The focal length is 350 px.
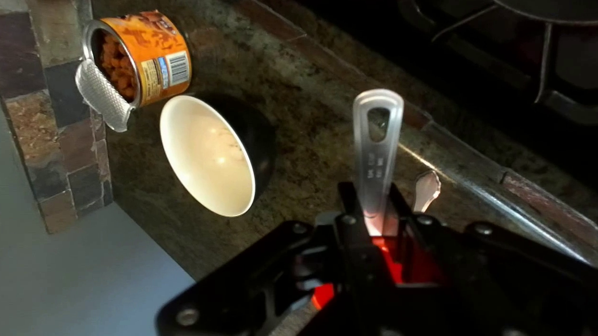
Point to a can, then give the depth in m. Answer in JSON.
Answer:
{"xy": [169, 42], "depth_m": 0.331}

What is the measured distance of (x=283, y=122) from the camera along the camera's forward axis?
319 mm

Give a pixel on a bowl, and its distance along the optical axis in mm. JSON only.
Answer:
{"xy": [199, 157], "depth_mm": 347}

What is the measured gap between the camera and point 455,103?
0.39 metres

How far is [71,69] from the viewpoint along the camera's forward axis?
0.45 meters

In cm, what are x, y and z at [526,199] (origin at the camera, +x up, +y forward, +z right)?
(-3.3, 37.3, 24.4)

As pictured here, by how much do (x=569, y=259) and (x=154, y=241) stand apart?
65.3cm

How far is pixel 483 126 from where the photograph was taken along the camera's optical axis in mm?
382

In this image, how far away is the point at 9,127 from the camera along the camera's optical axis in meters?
0.44

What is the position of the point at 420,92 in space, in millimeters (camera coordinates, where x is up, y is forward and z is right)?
(88, 406, 142)

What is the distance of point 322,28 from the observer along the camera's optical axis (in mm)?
443

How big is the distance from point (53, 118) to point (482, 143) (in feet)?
1.79

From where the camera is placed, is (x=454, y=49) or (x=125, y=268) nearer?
(x=454, y=49)

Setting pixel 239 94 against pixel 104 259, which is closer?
pixel 239 94

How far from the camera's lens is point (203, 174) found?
34.5 cm

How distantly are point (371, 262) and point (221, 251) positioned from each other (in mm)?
444

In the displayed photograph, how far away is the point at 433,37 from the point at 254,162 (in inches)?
8.81

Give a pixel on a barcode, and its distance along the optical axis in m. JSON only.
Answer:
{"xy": [177, 67], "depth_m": 0.342}

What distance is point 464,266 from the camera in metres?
0.09

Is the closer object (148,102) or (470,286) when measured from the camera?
(470,286)
